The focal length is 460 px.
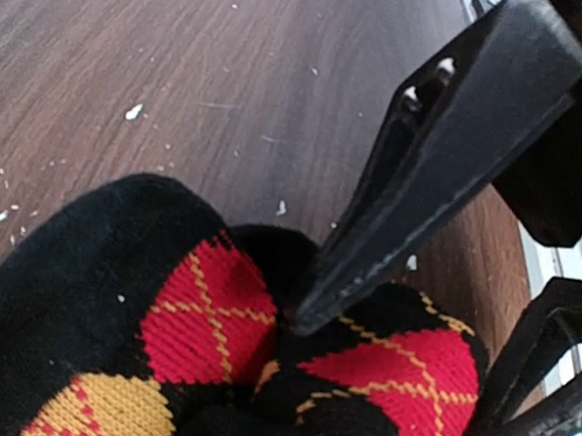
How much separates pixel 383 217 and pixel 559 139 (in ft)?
0.17

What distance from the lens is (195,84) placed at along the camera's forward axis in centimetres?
15.8

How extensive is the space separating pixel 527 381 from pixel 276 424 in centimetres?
7.0

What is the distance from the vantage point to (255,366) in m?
0.09

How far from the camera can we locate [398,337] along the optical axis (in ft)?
0.31

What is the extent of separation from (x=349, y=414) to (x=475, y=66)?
0.06m

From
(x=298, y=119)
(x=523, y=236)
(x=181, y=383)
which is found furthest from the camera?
(x=523, y=236)

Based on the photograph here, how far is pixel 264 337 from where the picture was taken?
0.10 m

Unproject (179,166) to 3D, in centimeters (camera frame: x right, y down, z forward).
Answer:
(-3.4, -1.6, 13.6)

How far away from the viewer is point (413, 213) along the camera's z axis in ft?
0.25

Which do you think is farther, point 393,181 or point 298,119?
point 298,119

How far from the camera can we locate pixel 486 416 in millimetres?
96

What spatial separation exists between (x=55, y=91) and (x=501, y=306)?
0.572 ft

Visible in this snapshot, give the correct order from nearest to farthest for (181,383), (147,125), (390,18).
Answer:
1. (181,383)
2. (147,125)
3. (390,18)

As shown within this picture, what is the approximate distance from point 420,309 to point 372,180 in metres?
0.03

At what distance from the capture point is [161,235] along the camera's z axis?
0.10 metres

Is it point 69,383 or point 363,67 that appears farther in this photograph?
point 363,67

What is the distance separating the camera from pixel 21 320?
8.2 cm

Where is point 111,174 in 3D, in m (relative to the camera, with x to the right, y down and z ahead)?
(-0.051, -0.013, 0.125)

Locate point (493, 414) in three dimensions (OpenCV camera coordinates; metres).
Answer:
(0.048, 0.047, 0.095)

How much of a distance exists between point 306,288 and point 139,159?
7.3 centimetres

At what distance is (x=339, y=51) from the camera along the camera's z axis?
0.677 ft

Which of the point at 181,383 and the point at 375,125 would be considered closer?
the point at 181,383
